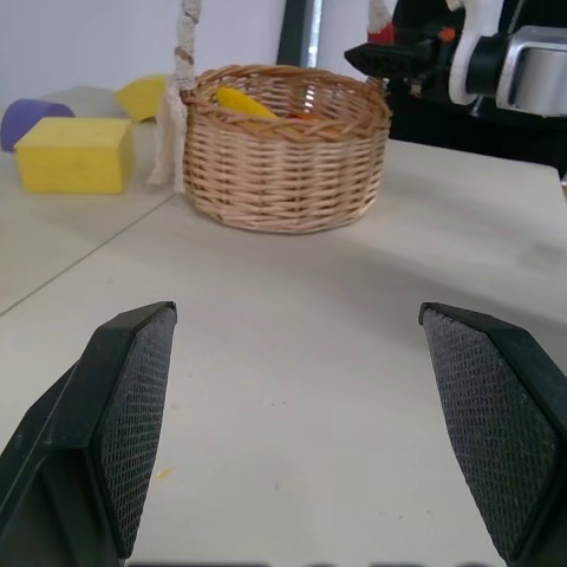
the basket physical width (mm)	184
